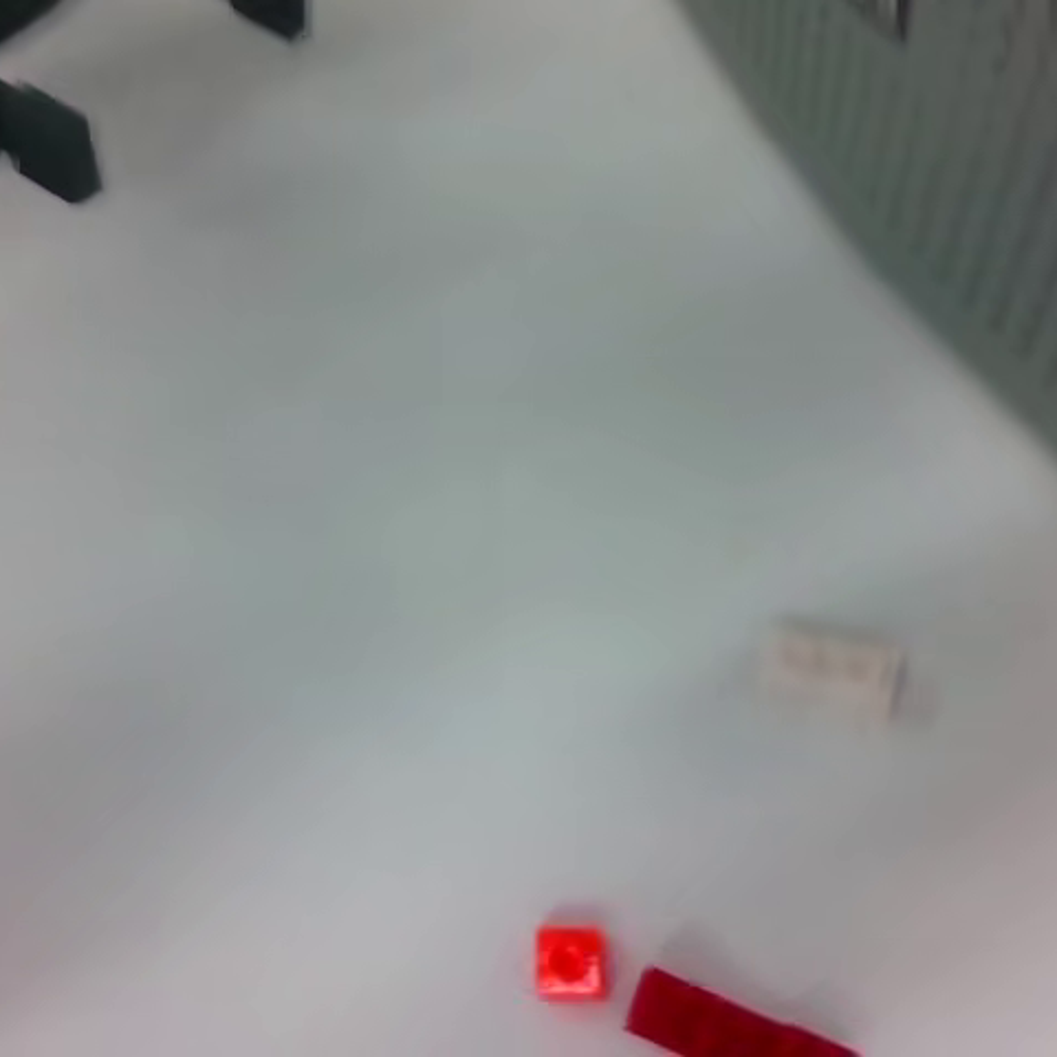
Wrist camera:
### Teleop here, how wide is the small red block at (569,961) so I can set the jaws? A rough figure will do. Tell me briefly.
Somewhere near 18mm.

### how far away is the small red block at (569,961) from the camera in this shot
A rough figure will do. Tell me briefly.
Close to 328mm.

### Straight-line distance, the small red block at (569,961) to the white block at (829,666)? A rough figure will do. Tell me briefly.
Around 101mm, point to point.

